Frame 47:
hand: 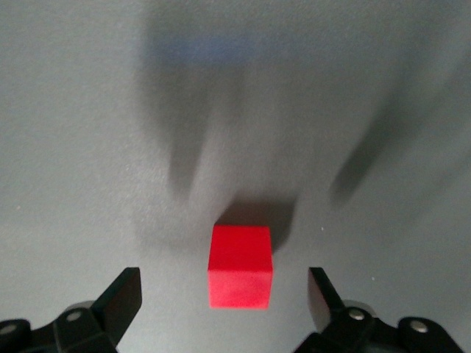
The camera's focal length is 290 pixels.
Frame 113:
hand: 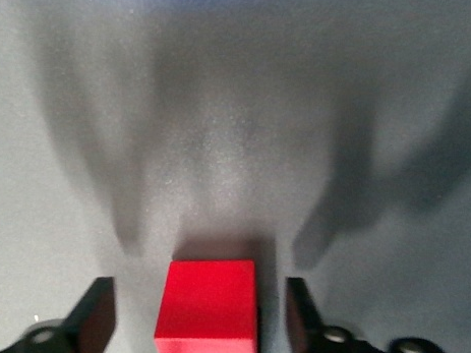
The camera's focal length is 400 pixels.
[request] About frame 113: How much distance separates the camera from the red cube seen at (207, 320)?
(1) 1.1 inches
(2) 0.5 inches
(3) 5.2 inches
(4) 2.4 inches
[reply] 3
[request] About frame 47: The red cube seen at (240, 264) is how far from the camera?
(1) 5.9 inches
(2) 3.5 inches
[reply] 1
